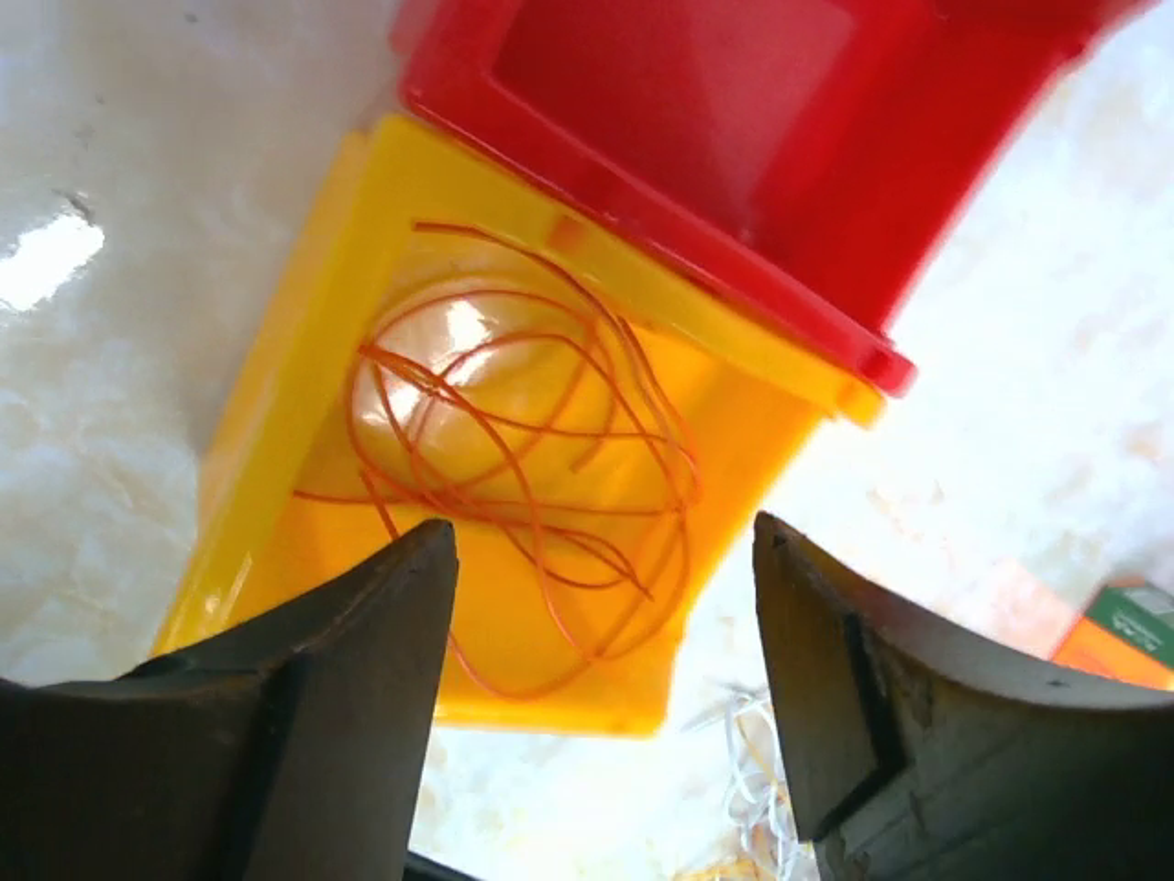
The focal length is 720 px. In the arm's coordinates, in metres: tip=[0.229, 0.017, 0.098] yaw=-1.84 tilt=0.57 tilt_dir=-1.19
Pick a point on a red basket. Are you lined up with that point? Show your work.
Red basket: pixel (789, 147)
Where the gripper would land: (473, 376)
Offset right in the image ≈ 0.107 m
Offset up in the image ≈ 0.057 m
Image right, in the arm's axes = (cos(yaw), sin(yaw)) = (cos(-1.84), sin(-1.84)) = (-0.266, -0.964)
Image up, in the arm's axes = (-sin(yaw), cos(yaw)) = (0.964, -0.266)
Move = offset right × image right + offset up × image up = 0.107 × (-0.266, -0.964) + 0.057 × (0.964, -0.266) = (0.026, -0.118) m
Goal = tip + move = (0.229, 0.017) + (0.026, -0.118) = (0.255, -0.101) m
Length of the move = √(0.026² + (-0.118)²) = 0.121 m
Lined up (within 0.02 m)? 0.121 ≥ 0.02, so no
